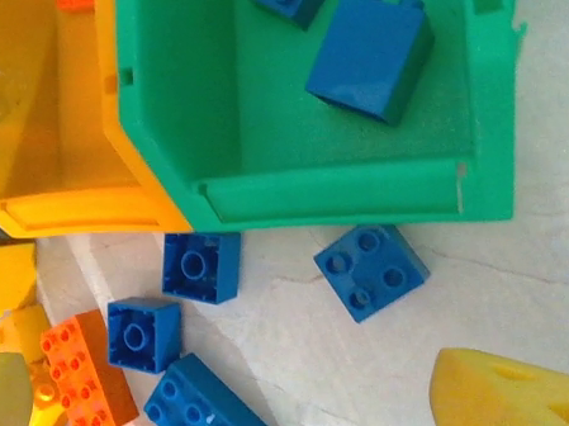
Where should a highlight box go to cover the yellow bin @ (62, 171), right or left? Left
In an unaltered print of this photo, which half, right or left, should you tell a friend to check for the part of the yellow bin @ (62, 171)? Left
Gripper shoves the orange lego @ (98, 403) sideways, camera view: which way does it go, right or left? Left
